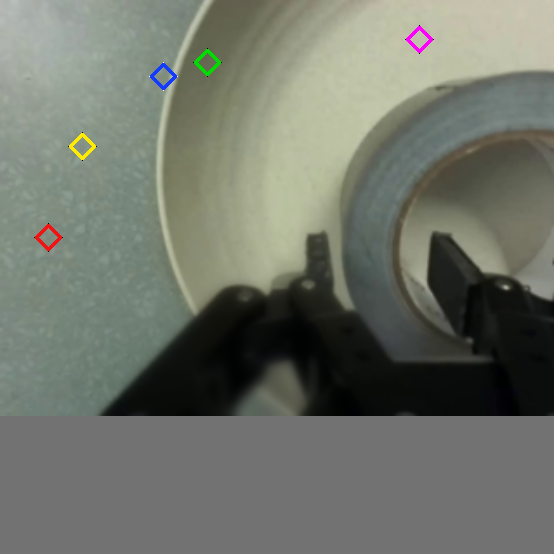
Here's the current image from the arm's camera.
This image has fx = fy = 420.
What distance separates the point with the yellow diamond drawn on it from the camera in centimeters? Somewhere near 21.2 cm.
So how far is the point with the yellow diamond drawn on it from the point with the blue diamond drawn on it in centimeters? Roughly 5.4 cm in a straight line.
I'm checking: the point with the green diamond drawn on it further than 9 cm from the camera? yes
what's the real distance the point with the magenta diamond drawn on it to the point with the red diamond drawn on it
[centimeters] Roughly 20.6 cm.
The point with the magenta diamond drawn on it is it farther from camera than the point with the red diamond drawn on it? no
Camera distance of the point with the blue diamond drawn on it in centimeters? Roughly 19.8 cm from the viewpoint.
